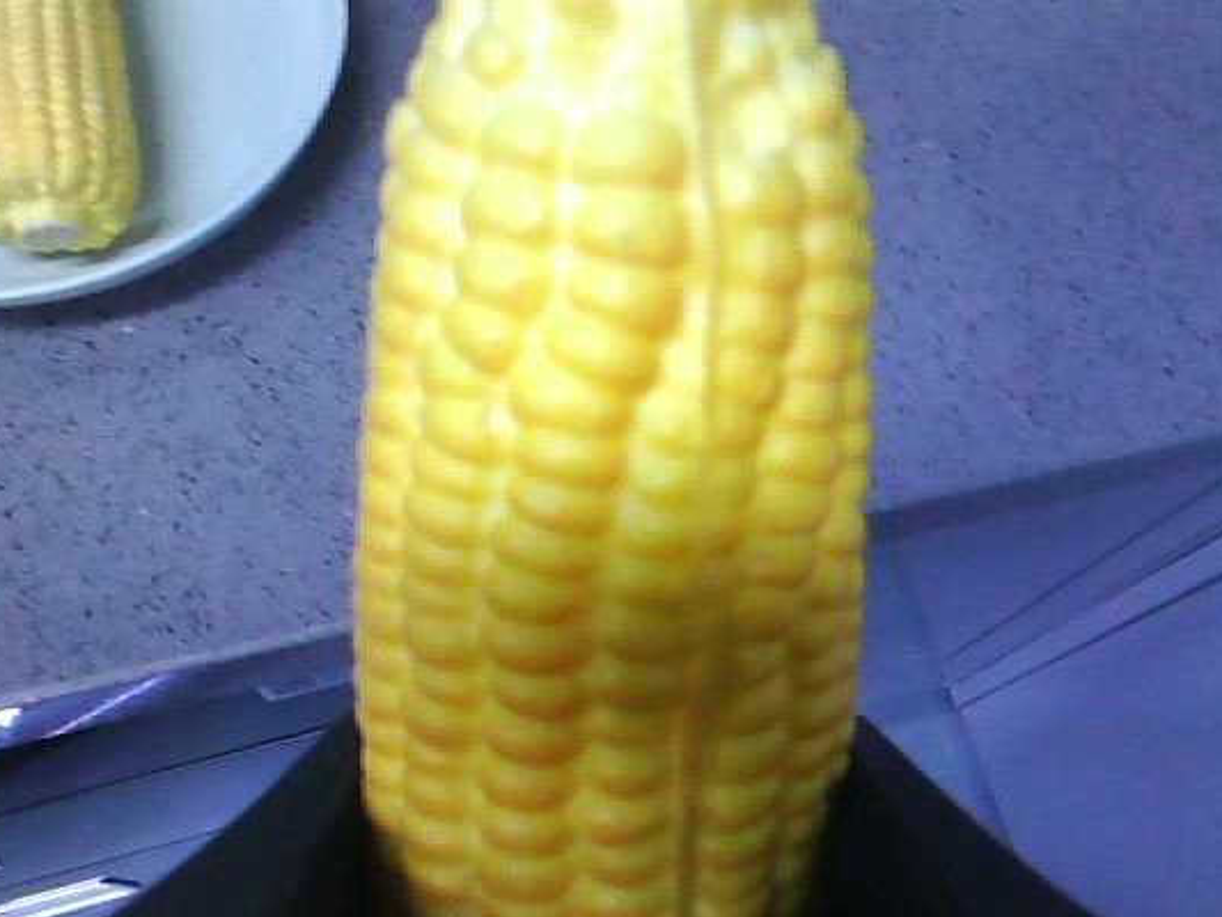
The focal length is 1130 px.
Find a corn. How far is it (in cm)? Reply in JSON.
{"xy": [617, 445], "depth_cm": 8.3}
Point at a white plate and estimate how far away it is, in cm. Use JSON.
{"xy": [230, 79], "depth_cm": 34.3}
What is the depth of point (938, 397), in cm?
34.4
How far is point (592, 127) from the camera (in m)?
0.080
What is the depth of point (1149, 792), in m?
0.890
